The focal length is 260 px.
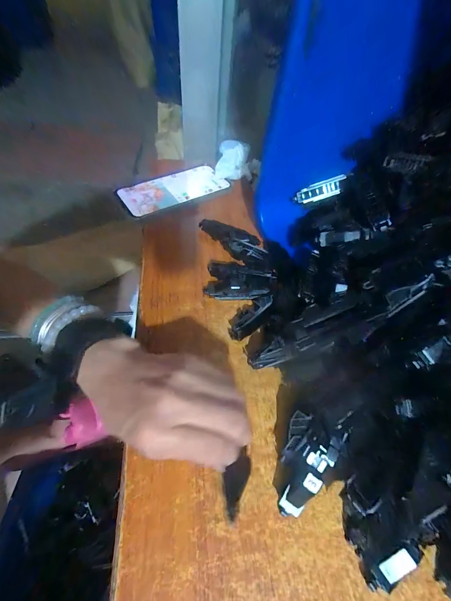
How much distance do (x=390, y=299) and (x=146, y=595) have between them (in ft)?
0.863

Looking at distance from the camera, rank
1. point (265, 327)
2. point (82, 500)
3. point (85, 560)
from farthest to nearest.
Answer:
point (82, 500) → point (85, 560) → point (265, 327)

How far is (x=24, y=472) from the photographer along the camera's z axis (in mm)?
464

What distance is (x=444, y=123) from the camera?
278 mm

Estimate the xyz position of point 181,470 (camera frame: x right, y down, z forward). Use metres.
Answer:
(-0.032, 0.125, 0.194)

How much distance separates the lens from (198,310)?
0.284m

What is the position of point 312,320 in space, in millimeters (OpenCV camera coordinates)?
(80, 18, 242)

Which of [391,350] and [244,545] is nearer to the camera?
[244,545]

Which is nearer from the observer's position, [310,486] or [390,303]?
[310,486]

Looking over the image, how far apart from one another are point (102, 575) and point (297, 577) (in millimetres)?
414

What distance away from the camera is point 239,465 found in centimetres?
19.0

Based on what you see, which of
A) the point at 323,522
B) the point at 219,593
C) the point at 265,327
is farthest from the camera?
the point at 265,327

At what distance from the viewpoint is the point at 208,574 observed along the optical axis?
6.56 inches

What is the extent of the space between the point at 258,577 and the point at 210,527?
0.040m

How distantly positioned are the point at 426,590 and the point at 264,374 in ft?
0.554

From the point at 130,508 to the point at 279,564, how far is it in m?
0.104

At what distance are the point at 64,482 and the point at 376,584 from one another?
1.708 feet

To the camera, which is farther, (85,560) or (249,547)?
(85,560)

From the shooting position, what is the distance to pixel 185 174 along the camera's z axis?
1.381 feet

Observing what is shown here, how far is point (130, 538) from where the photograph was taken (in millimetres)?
172

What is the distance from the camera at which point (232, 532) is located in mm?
180

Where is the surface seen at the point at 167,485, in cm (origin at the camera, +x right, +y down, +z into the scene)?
(-4.1, 13.2, 18.8)

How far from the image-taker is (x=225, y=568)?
0.555 feet
